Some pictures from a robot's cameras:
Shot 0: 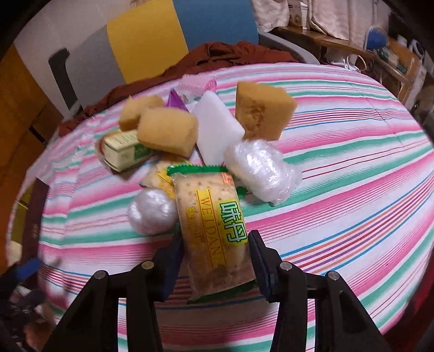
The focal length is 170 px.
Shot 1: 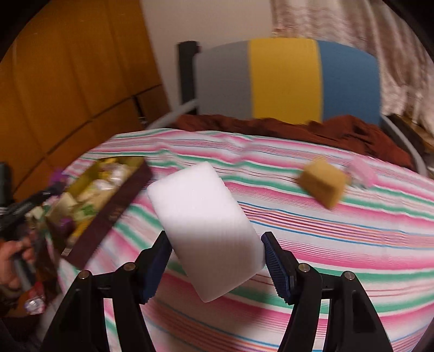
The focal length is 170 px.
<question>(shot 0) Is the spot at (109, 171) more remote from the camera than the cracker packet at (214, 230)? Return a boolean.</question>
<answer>True</answer>
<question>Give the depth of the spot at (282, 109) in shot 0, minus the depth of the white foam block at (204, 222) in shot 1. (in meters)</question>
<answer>0.033 m.</answer>
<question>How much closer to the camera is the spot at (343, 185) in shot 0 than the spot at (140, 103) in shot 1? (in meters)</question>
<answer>0.897 m.</answer>
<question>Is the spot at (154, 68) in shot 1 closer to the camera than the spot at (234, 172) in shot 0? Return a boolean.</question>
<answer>False</answer>
